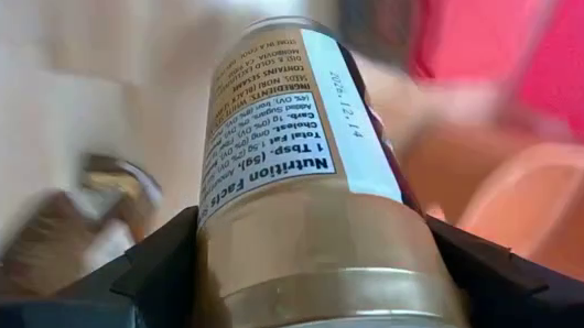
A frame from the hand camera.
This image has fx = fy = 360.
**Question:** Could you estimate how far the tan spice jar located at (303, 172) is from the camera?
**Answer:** 0.075 m

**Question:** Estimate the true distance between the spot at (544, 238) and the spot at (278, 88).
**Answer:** 0.322 m

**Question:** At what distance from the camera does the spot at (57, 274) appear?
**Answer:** 0.203 m

